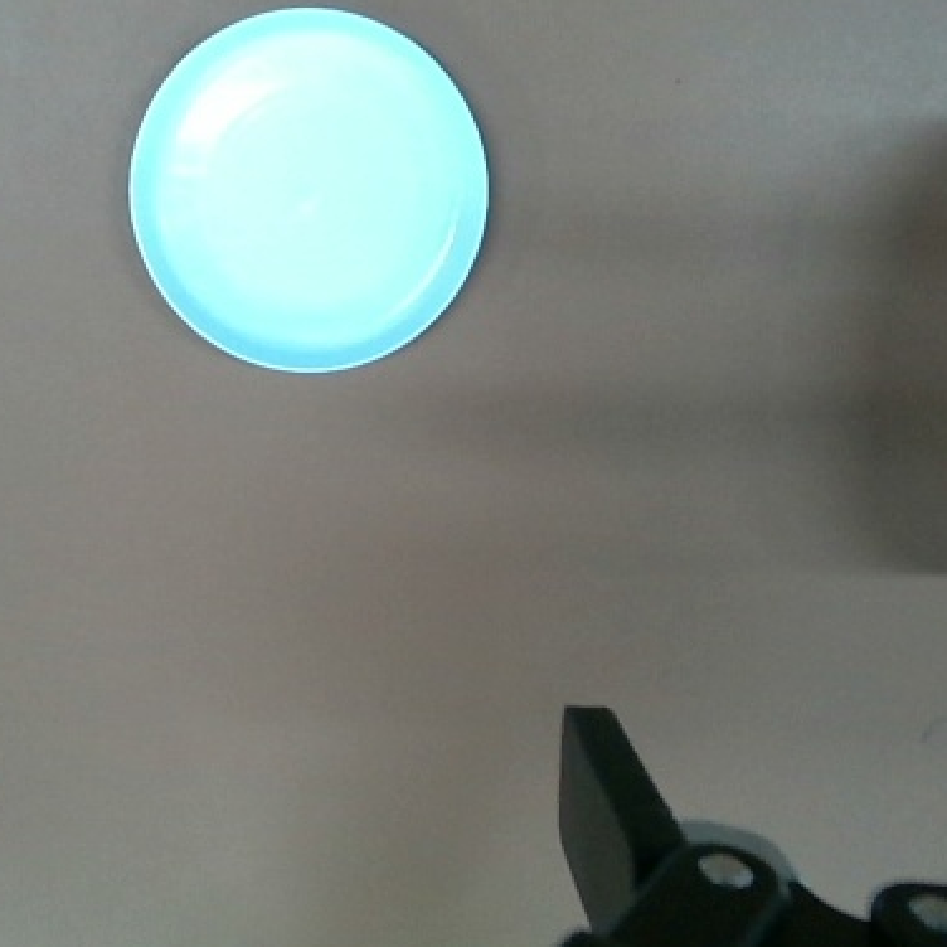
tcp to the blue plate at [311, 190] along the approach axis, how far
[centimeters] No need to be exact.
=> 36
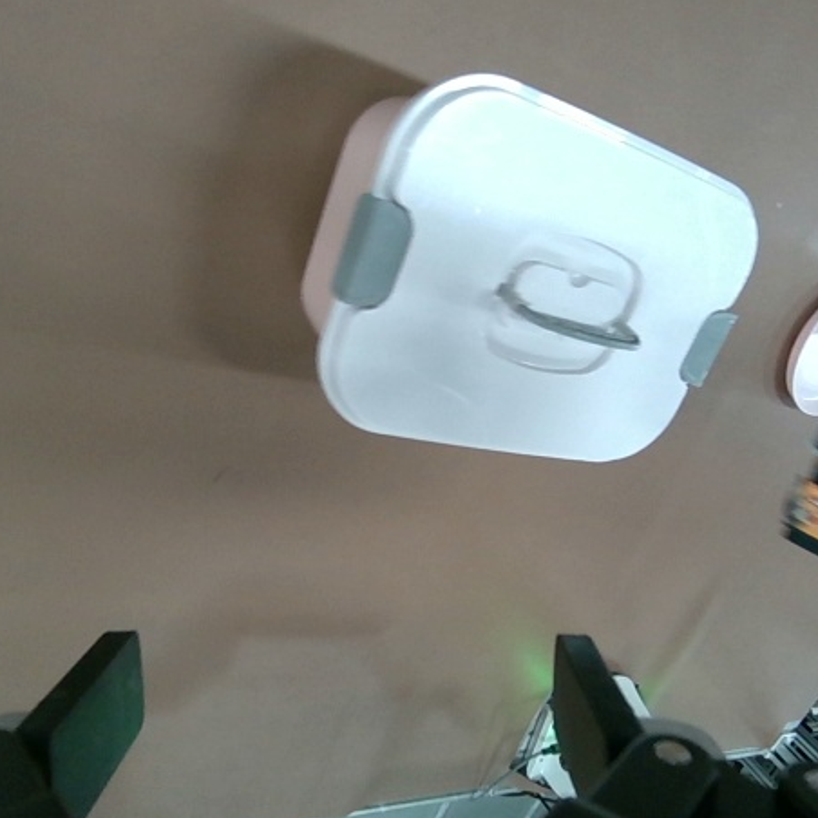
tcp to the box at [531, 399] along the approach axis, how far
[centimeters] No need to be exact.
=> 36
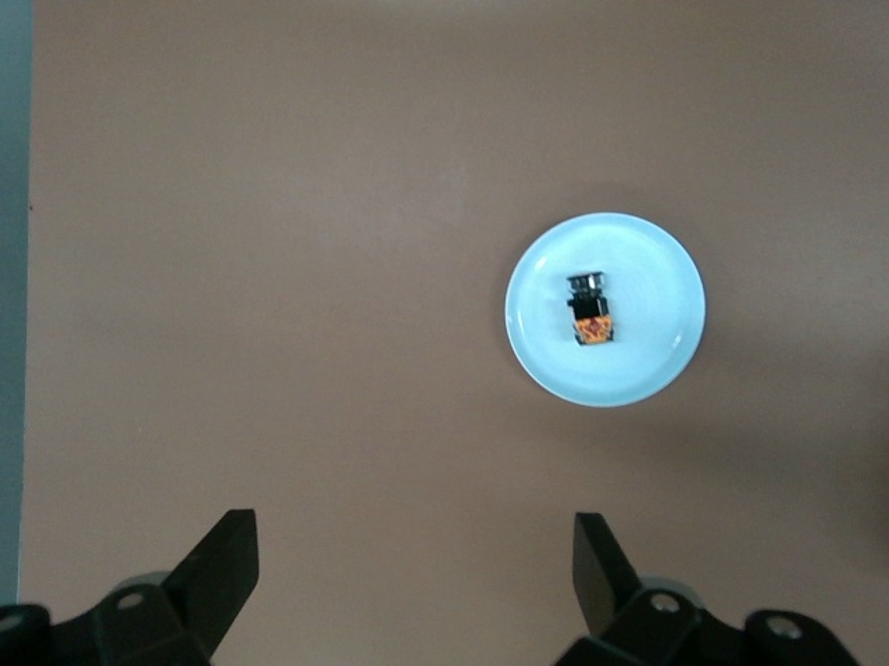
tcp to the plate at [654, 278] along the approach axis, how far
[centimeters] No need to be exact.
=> 36
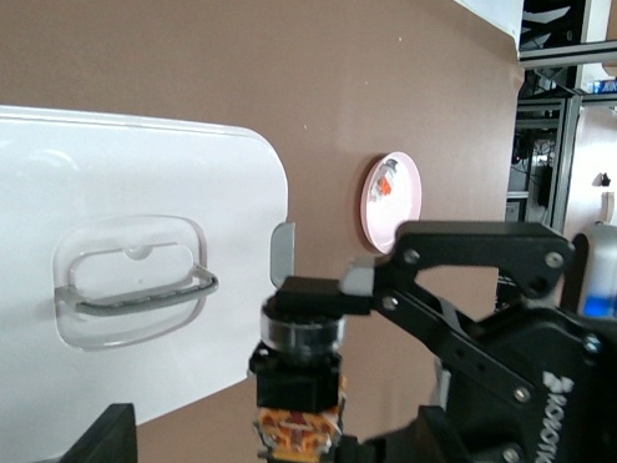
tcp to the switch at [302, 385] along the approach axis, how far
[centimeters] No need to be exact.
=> 4
